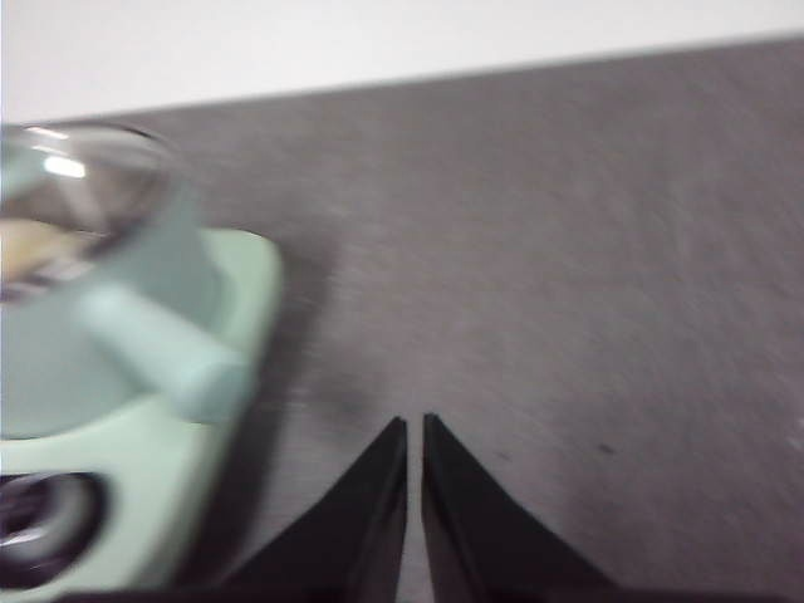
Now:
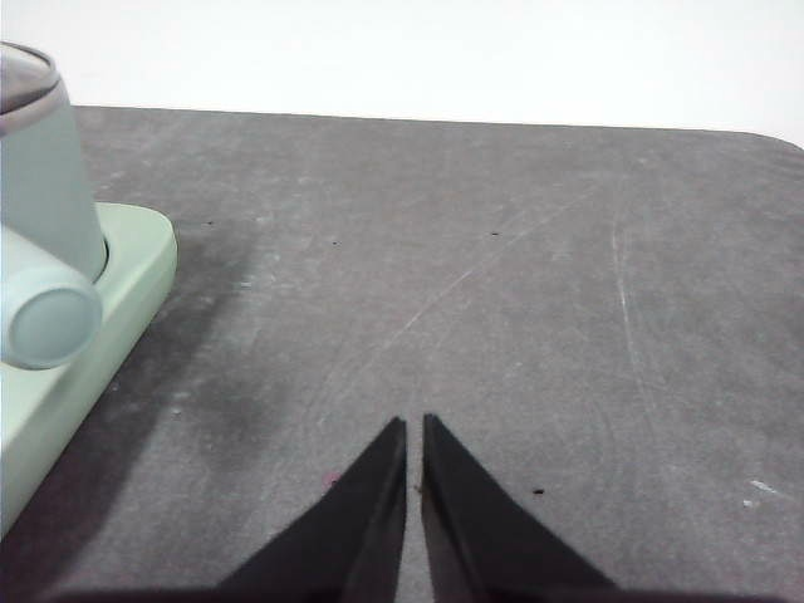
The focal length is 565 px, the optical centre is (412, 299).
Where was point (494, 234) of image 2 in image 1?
[555, 195]
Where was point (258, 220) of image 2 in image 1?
[335, 212]
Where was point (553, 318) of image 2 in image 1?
[615, 281]
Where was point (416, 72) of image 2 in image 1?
[463, 24]
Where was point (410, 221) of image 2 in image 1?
[472, 193]
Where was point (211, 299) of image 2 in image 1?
[308, 298]
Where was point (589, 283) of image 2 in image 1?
[650, 238]
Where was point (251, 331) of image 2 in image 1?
[347, 324]
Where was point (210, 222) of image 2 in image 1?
[294, 221]
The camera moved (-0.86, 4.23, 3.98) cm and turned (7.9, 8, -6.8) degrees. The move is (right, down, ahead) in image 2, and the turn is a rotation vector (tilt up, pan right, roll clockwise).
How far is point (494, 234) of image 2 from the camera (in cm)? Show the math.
Same point in image 1: (555, 195)
Lens distortion: small
Corrected for the turn = (555, 195) rotated by (-7.9, -8, 6.8) degrees = (478, 288)
Disparity in y = 288 - 234 = 54 px
Pixels from centre = 288 - 299 = -11 px
Depth = (focal length * move down - pixels from centre * move ahead) / disparity = (565 * 4.23 - (-11) * 3.98) / 54 = (2389.95 - (-43.78)) / 54 = 2433.73 / 54 = 45.1 cm
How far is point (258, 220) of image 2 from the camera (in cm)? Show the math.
Same point in image 1: (335, 212)
Lens distortion: small
Corrected for the turn = (335, 212) rotated by (-7.9, -8, 6.8) degrees = (261, 276)
Disparity in y = 276 - 220 = 56 px
Pixels from centre = 276 - 299 = -23 px
Depth = (focal length * move down - pixels from centre * move ahead) / disparity = (565 * 4.23 - (-23) * 3.98) / 56 = (2389.95 - (-91.54)) / 56 = 2481.49 / 56 = 44.3 cm
